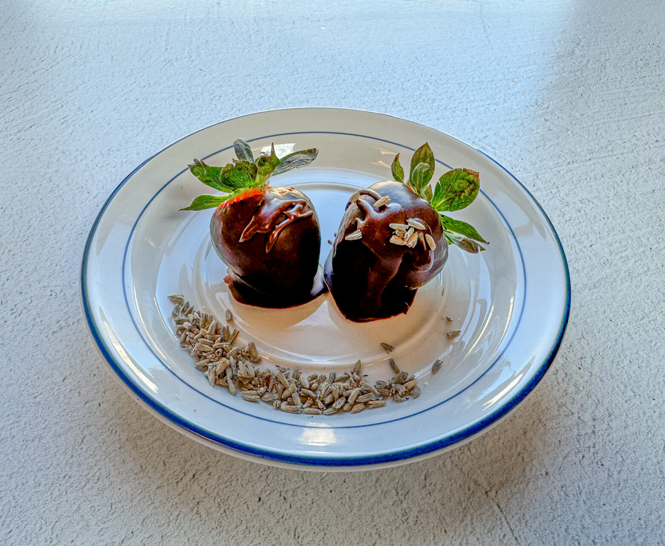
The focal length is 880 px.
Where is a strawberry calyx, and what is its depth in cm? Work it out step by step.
Pixel: (244, 174)
Opposite edges: (180, 209), (317, 150)
Span in the image = √((317 − 180)² + (209 − 150)²) = 149 px
Physical span ≈ 5.1 cm
Distance from the camera = focal length × physical span / span in the image = 880 × 5.1 / 149 = 30.1 cm
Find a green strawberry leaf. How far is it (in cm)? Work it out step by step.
Pixel: (225, 175)
Opposite edges: (192, 173), (255, 176)
Span in the image = √((255 − 192)² + (176 − 173)²) = 63 px
Physical span ≈ 2.2 cm
Distance from the camera = focal length × physical span / span in the image = 880 × 2.2 / 63 = 30.7 cm
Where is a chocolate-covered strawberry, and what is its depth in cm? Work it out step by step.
Pixel: (397, 239)
Opposite edges: (339, 309), (456, 169)
Span in the image = √((456 − 339)² + (309 − 169)²) = 182 px
Physical span ≈ 6.3 cm
Distance from the camera = focal length × physical span / span in the image = 880 × 6.3 / 182 = 30.5 cm
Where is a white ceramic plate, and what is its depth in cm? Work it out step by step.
Pixel: (317, 334)
Opposite edges: (81, 274), (566, 320)
Span in the image = √((566 − 81)² + (320 − 274)²) = 487 px
Physical span ≈ 17.4 cm
Distance from the camera = focal length × physical span / span in the image = 880 × 17.4 / 487 = 31.4 cm
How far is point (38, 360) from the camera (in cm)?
31.8
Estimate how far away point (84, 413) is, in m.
0.30
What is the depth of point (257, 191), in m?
0.30
